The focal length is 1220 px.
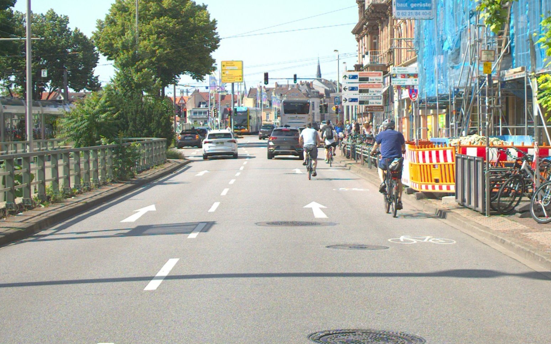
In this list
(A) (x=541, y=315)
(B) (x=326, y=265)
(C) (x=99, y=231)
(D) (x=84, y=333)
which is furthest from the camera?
(C) (x=99, y=231)

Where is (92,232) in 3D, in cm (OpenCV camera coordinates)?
(-292, 97, 1965)

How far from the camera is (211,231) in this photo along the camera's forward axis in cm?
1888

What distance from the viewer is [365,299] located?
36.7 feet

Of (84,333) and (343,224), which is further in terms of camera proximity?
(343,224)

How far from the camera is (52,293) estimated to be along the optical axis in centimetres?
1195

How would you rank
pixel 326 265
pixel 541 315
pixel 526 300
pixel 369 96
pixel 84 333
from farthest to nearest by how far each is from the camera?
pixel 369 96, pixel 326 265, pixel 526 300, pixel 541 315, pixel 84 333

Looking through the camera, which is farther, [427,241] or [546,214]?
[546,214]

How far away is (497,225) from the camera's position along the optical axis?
18.7 meters

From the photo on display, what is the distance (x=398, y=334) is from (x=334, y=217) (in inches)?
479

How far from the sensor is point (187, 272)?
1336 centimetres

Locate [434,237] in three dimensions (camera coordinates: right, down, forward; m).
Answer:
(2.29, 0.94, 17.64)

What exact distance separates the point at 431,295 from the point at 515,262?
3175 mm

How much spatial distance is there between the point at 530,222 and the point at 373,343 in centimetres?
1057

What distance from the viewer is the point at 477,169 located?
74.1 feet

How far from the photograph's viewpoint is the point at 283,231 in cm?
1857

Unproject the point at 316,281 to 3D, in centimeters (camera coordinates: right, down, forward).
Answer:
(42, 110, 1246)

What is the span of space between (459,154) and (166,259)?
1093cm

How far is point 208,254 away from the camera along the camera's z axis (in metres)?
15.2

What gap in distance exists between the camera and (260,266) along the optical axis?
1373 centimetres

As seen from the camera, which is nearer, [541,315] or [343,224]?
[541,315]

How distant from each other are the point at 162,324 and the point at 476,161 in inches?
548

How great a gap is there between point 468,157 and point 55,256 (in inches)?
409
